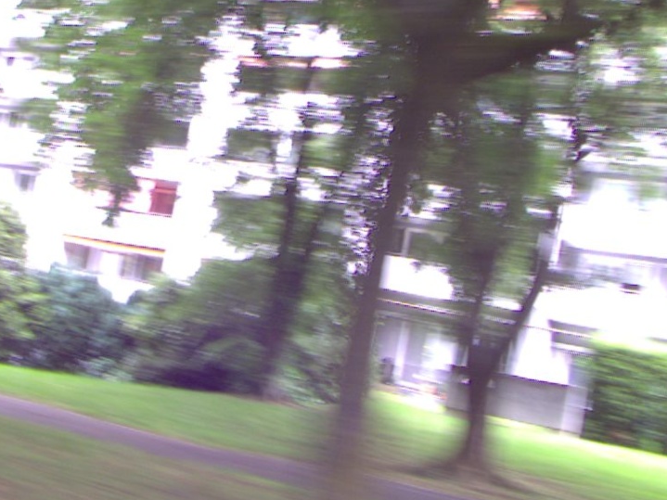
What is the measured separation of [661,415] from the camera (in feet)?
76.1

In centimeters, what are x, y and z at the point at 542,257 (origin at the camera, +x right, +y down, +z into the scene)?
(318, 13, 1499)

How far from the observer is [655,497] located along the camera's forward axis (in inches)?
552

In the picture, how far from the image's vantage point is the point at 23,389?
50.6 feet

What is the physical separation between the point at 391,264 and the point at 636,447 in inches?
761

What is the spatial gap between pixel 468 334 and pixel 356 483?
24.9 ft

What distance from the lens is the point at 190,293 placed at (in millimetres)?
23367

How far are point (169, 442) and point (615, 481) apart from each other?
23.7ft

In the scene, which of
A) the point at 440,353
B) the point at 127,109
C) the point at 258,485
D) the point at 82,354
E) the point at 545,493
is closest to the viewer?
the point at 258,485

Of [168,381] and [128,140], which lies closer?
[128,140]

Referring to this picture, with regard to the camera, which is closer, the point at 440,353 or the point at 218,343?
the point at 218,343

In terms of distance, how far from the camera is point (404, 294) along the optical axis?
259 inches

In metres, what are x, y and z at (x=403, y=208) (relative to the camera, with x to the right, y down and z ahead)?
(0.46, -0.27, 6.53)

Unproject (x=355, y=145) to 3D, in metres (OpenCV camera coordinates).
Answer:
(0.39, -2.00, 18.75)

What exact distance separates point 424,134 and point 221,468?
17.9ft

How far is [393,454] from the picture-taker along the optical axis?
15.0 metres

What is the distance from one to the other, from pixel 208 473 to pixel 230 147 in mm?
11565

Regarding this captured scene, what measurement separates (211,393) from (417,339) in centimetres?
1422

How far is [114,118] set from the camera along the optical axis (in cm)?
1795

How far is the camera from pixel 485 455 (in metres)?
13.3

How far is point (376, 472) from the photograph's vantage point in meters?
6.37

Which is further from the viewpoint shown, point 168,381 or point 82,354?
point 82,354

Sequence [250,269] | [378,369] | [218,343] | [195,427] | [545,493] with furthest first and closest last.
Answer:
[250,269] > [218,343] > [195,427] > [545,493] > [378,369]
